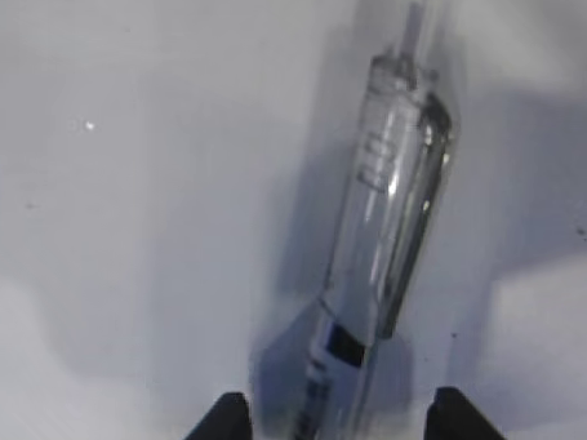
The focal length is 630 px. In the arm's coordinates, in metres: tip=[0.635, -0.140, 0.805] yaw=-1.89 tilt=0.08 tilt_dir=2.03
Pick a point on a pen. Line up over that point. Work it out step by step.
Pen: at (404, 140)
Going straight down, the gripper lands at: (332, 408)
Gap right in the picture ≈ 0.012 m
Gap up in the picture ≈ 0.051 m
Picture right, in the arm's axes = (cos(yaw), sin(yaw)) = (cos(-1.89), sin(-1.89)) = (-0.314, -0.949)
Picture up, in the arm's axes = (-sin(yaw), cos(yaw)) = (0.949, -0.314)
Move = gap right · picture right + gap up · picture up = 0.012 · (-0.314, -0.949) + 0.051 · (0.949, -0.314) = (0.045, -0.027) m
Target = tip + move = (0.635, -0.140) + (0.045, -0.027) = (0.680, -0.167) m
Length of the move = √(0.045² + (-0.027)²) = 0.052 m
Lined up already (within 0.02 m)? 0.052 ≥ 0.02, so no
